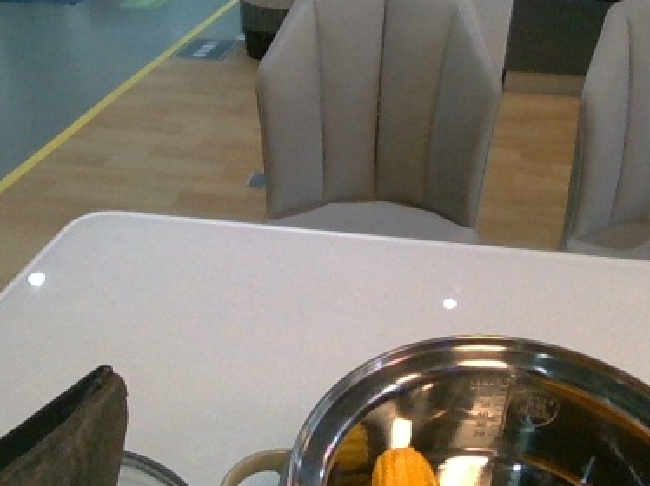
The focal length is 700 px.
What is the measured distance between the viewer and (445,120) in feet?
4.49

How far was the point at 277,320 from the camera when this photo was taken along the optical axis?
700 millimetres

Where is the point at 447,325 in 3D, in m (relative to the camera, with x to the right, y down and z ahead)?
(0.123, 0.083, 0.692)

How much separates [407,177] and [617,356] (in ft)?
2.85

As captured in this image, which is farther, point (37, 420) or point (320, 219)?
point (320, 219)

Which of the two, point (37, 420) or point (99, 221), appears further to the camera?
point (99, 221)

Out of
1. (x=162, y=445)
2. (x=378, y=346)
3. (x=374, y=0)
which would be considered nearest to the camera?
(x=162, y=445)

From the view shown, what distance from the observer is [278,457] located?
14.87 inches

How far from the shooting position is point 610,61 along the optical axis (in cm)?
121.5

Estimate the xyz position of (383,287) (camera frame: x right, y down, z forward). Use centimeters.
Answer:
(6.3, 4.8, 74.7)

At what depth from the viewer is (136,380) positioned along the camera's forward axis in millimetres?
621

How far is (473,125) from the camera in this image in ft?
4.31

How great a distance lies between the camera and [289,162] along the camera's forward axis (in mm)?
1428

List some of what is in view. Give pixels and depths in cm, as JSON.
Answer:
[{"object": "pot", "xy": [520, 413], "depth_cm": 42.6}]

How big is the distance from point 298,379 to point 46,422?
549 millimetres

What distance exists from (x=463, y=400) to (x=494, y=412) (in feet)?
0.07

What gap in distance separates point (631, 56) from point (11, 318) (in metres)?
1.09

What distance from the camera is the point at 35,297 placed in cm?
72.8
